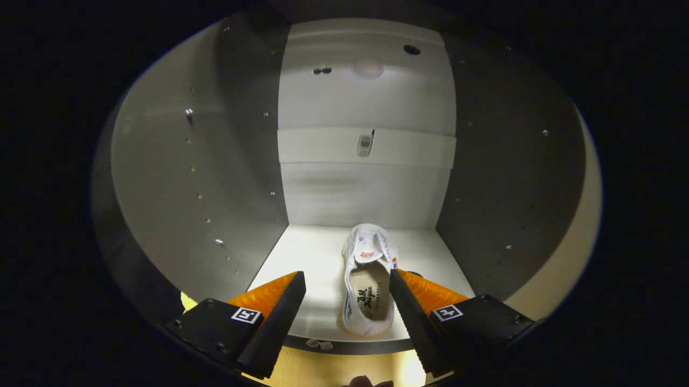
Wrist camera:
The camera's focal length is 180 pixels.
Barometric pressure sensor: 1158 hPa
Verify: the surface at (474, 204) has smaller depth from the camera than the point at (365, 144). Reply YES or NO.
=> YES
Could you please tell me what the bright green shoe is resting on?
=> The shoe is white, on a pale surface.
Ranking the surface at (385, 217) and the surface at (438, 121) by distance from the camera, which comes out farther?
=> Depth comparison of the surface at (385, 217) and the surface at (438, 121): the farther is the surface at (385, 217).
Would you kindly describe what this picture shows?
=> A fisheye view shows a gripper with orange and black fingers reaching towards a white shoe inside a box-like compartment with dark side walls and a pale back.
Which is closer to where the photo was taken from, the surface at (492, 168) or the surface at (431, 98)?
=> Between the surface at (492, 168) and the surface at (431, 98), the one that comes first in depth is the surface at (492, 168).
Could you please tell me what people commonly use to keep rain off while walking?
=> An umbrella or a raincoat.
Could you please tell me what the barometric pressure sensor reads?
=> The barometric pressure sensor reads 1158 hPa.
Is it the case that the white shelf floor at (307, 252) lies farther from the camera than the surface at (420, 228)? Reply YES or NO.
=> NO
